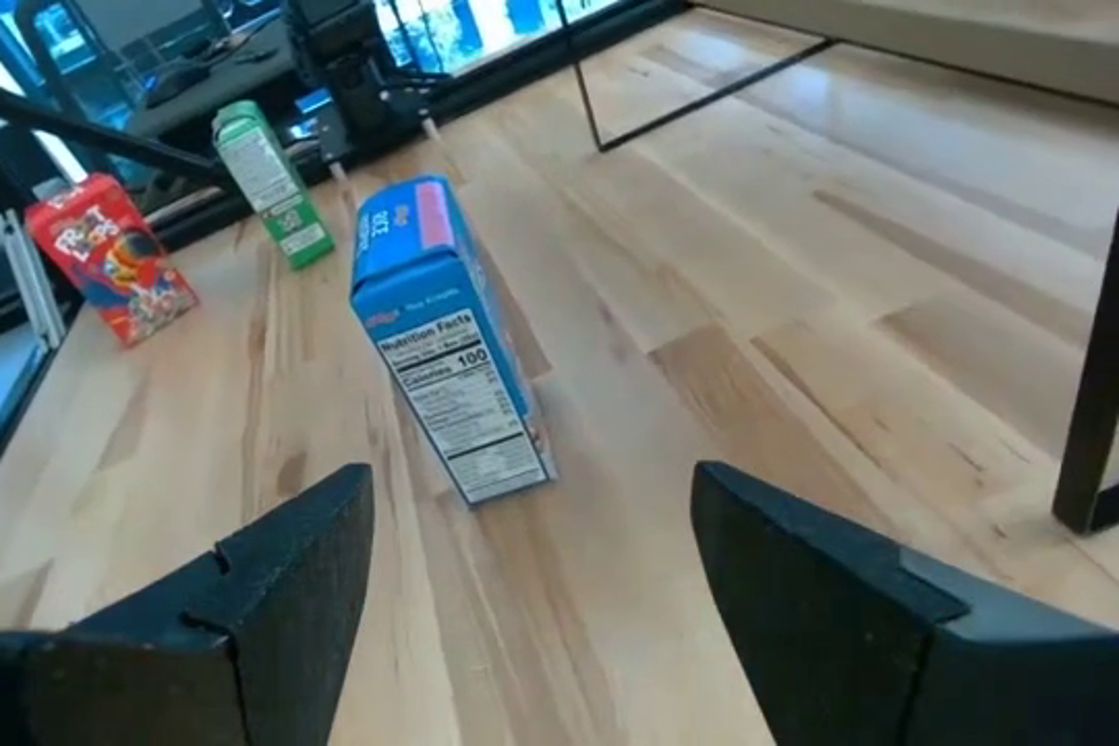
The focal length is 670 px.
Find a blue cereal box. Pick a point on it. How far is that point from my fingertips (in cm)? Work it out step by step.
Where the fingertips would meet: pixel (541, 487), depth ≈ 10.9 cm
Blue cereal box: pixel (419, 293), depth ≈ 23.2 cm
Ahead = object depth - fingertip depth = 23.2 - 10.9 = 12.3 cm
Right of the fingertips ≈ -3.0 cm
Down from the fingertips ≈ -4.6 cm
Distance = √(ahead² + right² + down²) = √(12.3² + (-3.0)² + (-4.6)²) = 13.5 cm
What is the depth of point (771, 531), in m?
0.080
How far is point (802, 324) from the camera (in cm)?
31.4
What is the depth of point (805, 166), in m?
0.410
